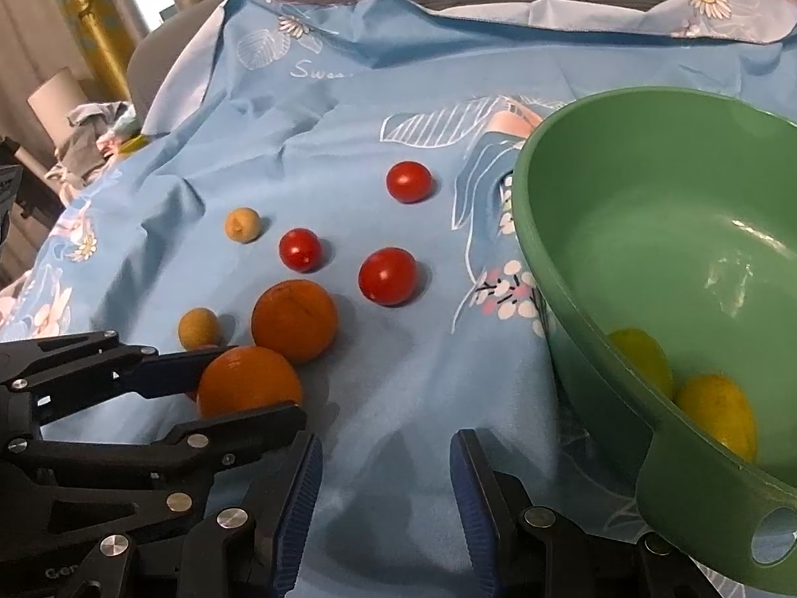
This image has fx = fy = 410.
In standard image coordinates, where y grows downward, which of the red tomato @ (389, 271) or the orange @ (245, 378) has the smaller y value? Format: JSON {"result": "the red tomato"}
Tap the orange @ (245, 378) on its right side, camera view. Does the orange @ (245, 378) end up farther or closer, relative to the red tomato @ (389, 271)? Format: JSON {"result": "farther"}
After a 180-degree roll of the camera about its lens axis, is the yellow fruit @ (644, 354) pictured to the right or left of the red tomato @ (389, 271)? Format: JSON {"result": "left"}
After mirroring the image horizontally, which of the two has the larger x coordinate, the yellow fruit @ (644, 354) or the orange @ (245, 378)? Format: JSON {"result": "the orange"}
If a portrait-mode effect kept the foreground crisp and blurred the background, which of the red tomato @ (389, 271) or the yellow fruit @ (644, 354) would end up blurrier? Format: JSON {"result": "the red tomato"}
